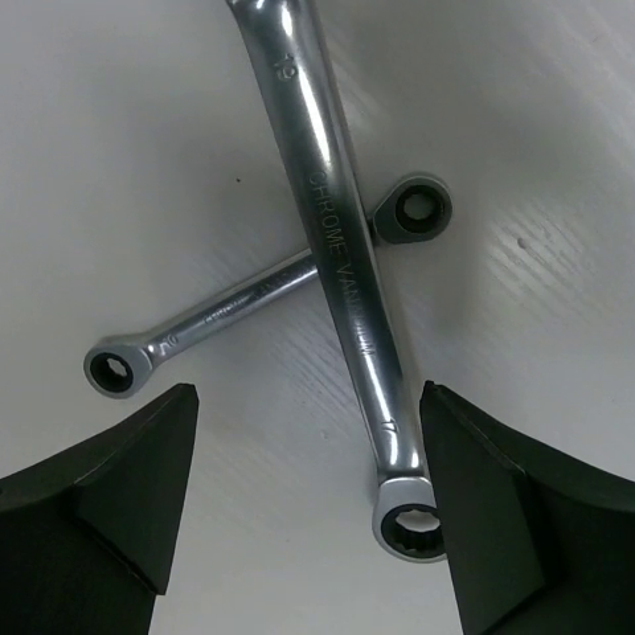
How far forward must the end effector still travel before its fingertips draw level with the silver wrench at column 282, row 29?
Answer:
roughly 6.1 cm
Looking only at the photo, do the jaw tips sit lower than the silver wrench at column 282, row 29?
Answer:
yes
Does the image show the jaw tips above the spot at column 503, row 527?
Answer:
yes
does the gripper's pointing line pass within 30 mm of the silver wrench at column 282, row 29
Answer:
no
